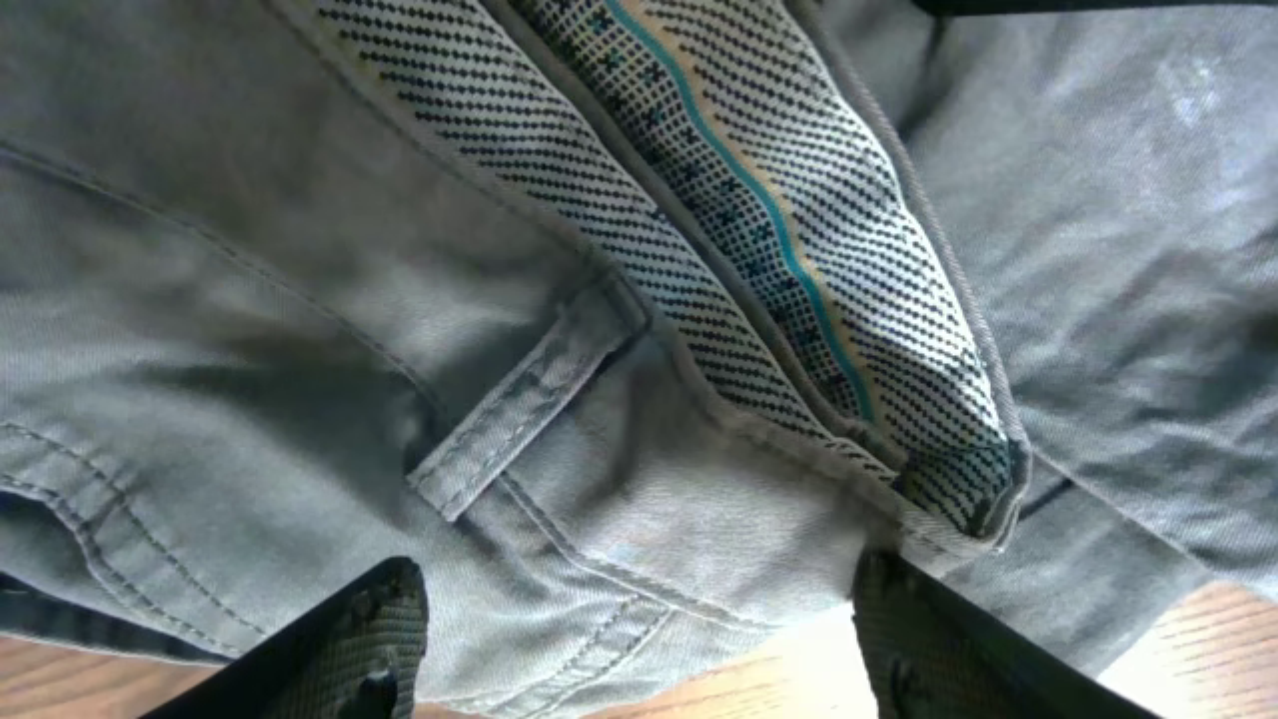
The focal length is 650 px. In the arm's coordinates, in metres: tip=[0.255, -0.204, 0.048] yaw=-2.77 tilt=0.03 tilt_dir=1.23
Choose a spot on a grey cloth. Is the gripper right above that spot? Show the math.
Grey cloth: at (1085, 120)
Where the gripper would land: (644, 453)
Error right in the image ~ 0.080 m
Error up in the image ~ 0.059 m
Image right, in the arm's axes = (cos(yaw), sin(yaw)) = (cos(-2.77), sin(-2.77)) = (-0.932, -0.363)
Image up, in the arm's axes = (-sin(yaw), cos(yaw)) = (0.363, -0.932)
Move = error right * image right + error up * image up = 0.080 * (-0.932, -0.363) + 0.059 * (0.363, -0.932) = (-0.053, -0.084) m
Target = tip + move = (0.255, -0.204) + (-0.053, -0.084) = (0.202, -0.288) m
Length of the move = sqrt((-0.053)**2 + (-0.084)**2) = 0.099 m
Lined up (within 0.02 m)? 0.099 >= 0.02, so no
